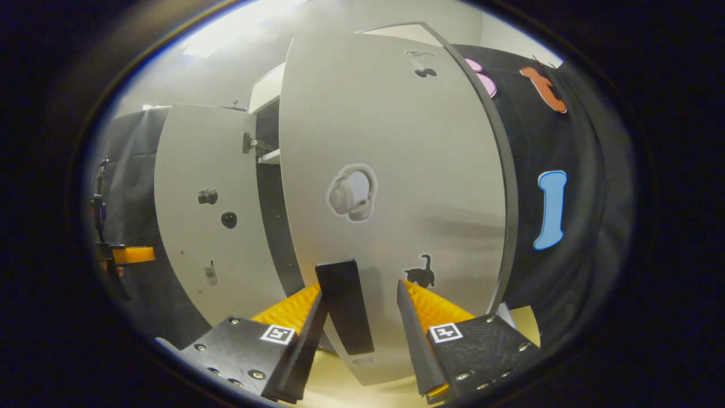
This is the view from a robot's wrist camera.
Okay, pixel 259,266 versus pixel 481,307: which one's closer to the camera?
Pixel 481,307, by the look of it.
Checking: how far is pixel 234,284 from my camera right now?
About 32.7 centimeters from the camera.
Could you figure out which of pixel 420,336 and pixel 250,311 is farther away?
That's pixel 250,311.
